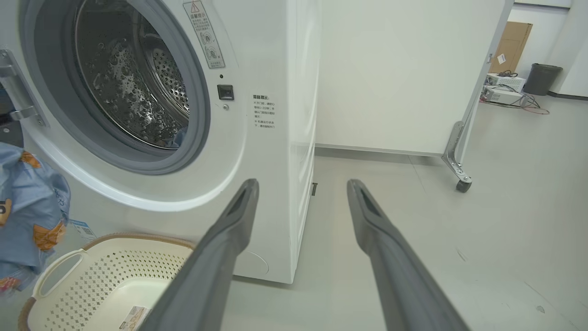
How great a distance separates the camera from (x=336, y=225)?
0.748 m

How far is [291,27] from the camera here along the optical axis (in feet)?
0.862

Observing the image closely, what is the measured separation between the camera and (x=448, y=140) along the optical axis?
95.2 cm

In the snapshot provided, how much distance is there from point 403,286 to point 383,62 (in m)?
0.965

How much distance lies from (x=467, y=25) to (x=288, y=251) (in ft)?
3.097

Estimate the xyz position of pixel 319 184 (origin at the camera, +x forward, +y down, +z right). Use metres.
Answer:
(0.952, 0.006, 0.108)

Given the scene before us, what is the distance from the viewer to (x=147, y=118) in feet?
1.718

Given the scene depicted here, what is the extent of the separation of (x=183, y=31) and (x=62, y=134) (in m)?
0.354

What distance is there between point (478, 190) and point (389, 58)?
2.118 ft

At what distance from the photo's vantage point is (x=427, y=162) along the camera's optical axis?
110.4 cm

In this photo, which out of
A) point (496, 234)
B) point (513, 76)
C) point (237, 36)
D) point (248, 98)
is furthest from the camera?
point (513, 76)

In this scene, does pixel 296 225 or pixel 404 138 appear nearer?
pixel 296 225

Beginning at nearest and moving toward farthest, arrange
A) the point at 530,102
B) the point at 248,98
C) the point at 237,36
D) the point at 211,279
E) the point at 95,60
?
the point at 211,279 → the point at 237,36 → the point at 248,98 → the point at 95,60 → the point at 530,102

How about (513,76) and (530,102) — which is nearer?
(530,102)

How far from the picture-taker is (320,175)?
1009 mm

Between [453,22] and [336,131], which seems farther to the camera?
[336,131]

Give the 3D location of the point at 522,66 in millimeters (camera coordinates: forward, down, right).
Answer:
(2858, -1585, 3101)

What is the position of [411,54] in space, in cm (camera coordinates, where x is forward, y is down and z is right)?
(80.6, -47.1, 43.1)

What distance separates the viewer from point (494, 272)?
0.586 meters

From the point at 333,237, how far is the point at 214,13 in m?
0.620

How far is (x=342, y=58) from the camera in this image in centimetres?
85.2

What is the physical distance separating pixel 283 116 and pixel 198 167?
19.6cm

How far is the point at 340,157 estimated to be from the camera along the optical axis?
45.38 inches
